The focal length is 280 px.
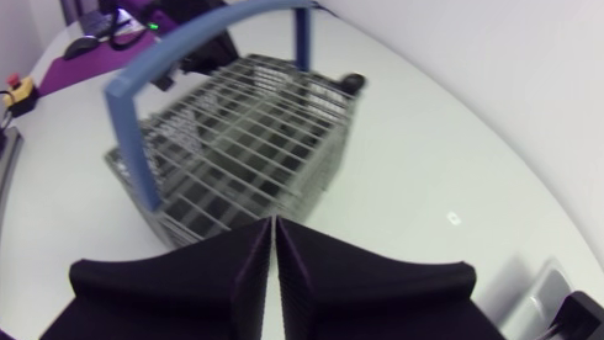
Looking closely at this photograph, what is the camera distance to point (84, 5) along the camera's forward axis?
8.552ft

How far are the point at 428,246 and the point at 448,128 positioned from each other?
0.254 metres

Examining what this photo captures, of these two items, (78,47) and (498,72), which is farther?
(78,47)

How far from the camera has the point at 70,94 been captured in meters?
0.438

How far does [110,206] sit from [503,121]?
0.687 m

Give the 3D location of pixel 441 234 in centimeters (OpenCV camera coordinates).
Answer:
(17.5, 8.2, 31.4)

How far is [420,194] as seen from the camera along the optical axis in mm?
354

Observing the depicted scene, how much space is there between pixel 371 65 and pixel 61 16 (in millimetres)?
2669

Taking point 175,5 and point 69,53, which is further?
point 69,53

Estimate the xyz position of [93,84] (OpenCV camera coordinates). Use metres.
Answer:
(-0.450, -0.180, 0.463)

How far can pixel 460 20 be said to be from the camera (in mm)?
457

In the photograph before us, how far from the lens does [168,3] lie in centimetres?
24.6

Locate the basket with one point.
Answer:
[252, 138]

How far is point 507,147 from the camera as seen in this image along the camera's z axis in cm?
44.4

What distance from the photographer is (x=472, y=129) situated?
46.6cm

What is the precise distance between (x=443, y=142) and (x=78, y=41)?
36.34 inches

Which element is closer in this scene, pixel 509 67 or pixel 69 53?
pixel 509 67

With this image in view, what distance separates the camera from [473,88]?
49.9 cm
